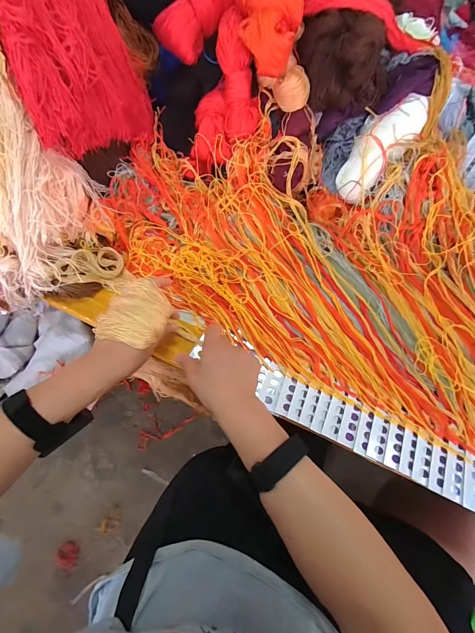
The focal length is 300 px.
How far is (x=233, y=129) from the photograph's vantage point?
1.543 ft

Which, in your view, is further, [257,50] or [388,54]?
[388,54]

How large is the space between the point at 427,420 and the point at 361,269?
23.3cm

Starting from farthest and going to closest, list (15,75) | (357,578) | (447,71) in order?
1. (447,71)
2. (15,75)
3. (357,578)

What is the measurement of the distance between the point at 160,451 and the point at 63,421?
0.702 m

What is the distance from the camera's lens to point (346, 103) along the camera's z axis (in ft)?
1.413

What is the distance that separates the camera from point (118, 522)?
88.9 cm

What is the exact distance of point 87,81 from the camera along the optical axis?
1.269ft

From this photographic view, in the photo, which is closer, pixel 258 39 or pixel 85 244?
pixel 258 39

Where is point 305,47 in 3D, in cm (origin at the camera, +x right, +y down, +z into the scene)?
(9.7, -38.8, 43.5)

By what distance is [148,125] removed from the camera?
1.666 ft

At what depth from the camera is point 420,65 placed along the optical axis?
0.408 metres

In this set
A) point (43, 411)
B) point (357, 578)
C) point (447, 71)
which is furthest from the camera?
point (447, 71)

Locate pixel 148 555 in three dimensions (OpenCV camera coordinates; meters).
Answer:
(-0.114, 0.307, 0.388)

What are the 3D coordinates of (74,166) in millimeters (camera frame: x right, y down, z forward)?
(-242, -223, 449)

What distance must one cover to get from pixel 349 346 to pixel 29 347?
2.906ft

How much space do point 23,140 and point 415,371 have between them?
59.8 centimetres

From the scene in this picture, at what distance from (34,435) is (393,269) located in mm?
530

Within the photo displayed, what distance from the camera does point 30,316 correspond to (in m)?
0.899

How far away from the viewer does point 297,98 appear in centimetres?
43.4

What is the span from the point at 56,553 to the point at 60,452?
0.865 ft

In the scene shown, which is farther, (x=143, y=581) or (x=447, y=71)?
(x=447, y=71)

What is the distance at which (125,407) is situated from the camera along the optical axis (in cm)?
102.6
